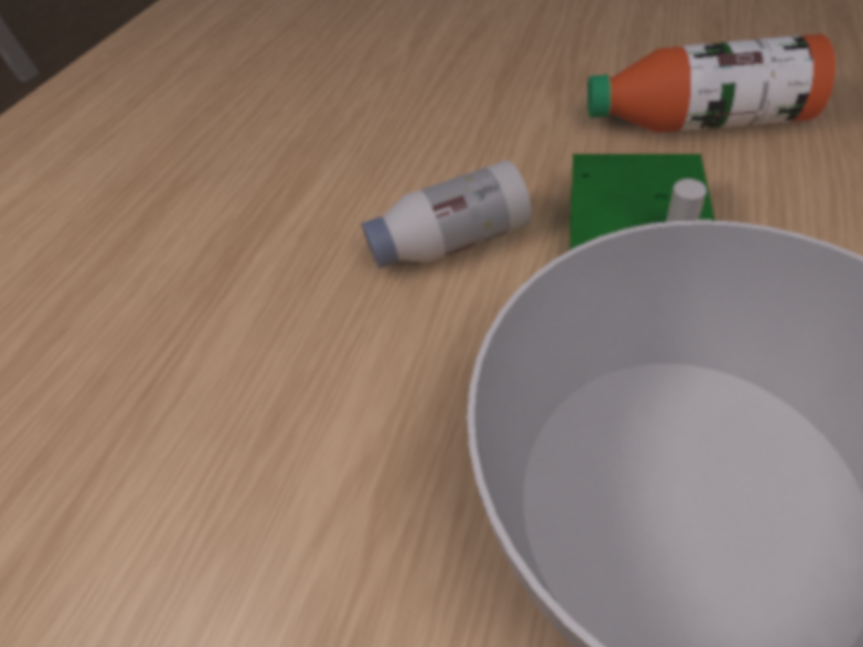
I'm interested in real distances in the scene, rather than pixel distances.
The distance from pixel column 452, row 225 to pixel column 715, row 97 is 214 millimetres.
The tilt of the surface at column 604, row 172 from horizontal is 0°.
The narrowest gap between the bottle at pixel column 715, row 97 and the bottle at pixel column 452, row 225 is 94 millimetres.
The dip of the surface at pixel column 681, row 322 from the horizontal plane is 76°.
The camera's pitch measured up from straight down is 40°.
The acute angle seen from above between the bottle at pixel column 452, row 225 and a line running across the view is 21°.
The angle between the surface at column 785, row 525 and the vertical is 90°.
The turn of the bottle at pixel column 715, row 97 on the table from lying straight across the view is 2°.
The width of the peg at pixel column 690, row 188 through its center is 16 millimetres.
